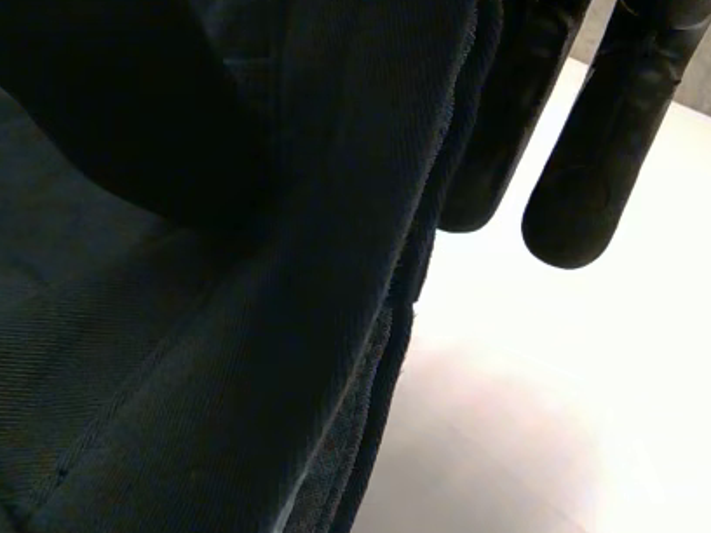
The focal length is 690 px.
<question>whats closer to the camera pixel (x=633, y=305) or pixel (x=436, y=467)
A: pixel (x=436, y=467)
B: pixel (x=633, y=305)</question>
<answer>A: pixel (x=436, y=467)</answer>
<question>Say how far pixel (x=485, y=242) is from pixel (x=436, y=467).
A: 0.085 m
B: 0.534 m
C: 0.290 m
D: 0.157 m</question>
<answer>D: 0.157 m</answer>
<question>How much more depth does pixel (x=689, y=93) have than pixel (x=485, y=242)?
A: 0.510 m
B: 0.285 m
C: 0.159 m</question>
<answer>B: 0.285 m</answer>
<question>What's the z-distance of pixel (x=697, y=68) from the camera?
A: 1.380 m
B: 0.303 m
C: 0.647 m</question>
<answer>C: 0.647 m</answer>
<question>How far apart are pixel (x=633, y=305) and pixel (x=697, y=68) in real space, point to point?
A: 0.409 m
B: 0.224 m
C: 0.068 m
D: 0.123 m</question>
<answer>A: 0.409 m</answer>
